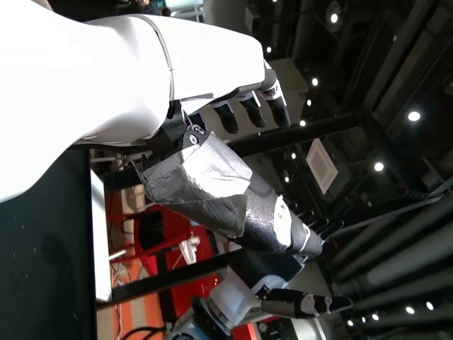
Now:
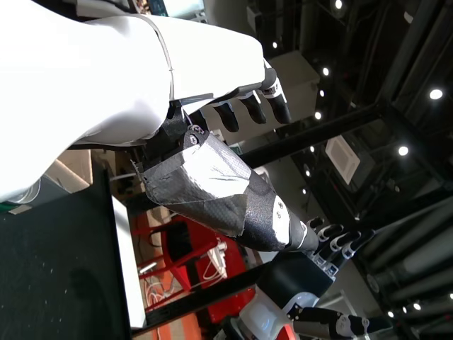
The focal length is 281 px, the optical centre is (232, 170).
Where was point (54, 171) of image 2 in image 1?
hidden
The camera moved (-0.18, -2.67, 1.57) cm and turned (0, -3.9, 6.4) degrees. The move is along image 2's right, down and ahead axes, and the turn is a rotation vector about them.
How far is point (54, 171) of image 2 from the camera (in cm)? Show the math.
Same point in image 1: hidden, so can't triangulate
Depth ≈ 29.1 cm
